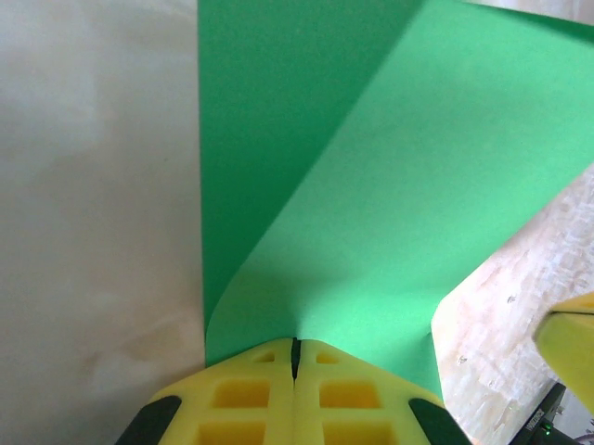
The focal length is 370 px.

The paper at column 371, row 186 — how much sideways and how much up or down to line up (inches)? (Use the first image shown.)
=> 0.7 to the right, 1.6 up
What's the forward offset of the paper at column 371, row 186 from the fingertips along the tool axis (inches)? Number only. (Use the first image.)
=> 0.5
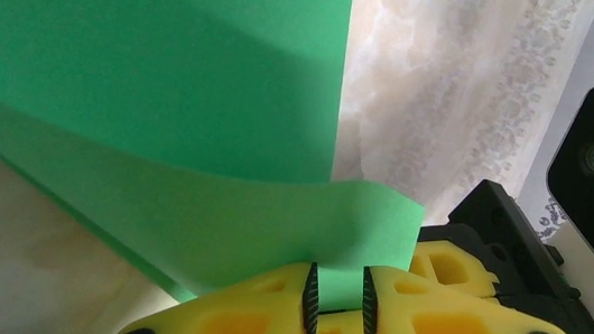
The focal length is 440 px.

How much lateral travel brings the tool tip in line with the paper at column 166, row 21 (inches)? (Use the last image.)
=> 1.1 to the left
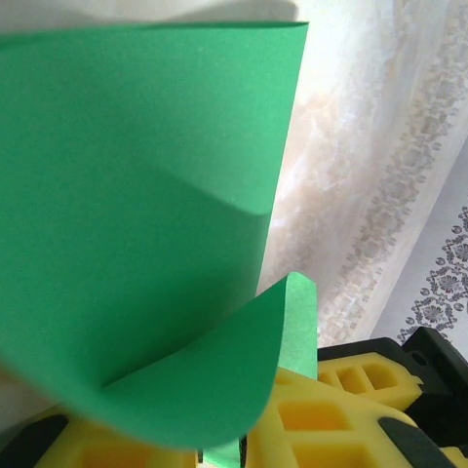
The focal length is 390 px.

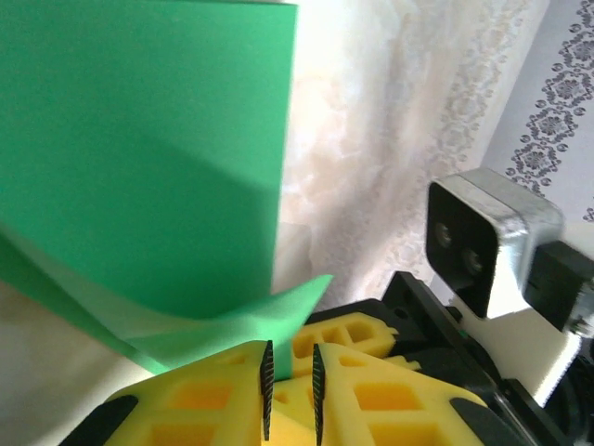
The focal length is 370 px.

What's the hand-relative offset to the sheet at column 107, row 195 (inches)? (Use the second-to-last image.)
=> 0.6 to the left, 2.1 up, 0.8 back
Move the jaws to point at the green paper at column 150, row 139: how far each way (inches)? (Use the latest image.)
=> 1.1 to the left, 2.2 up
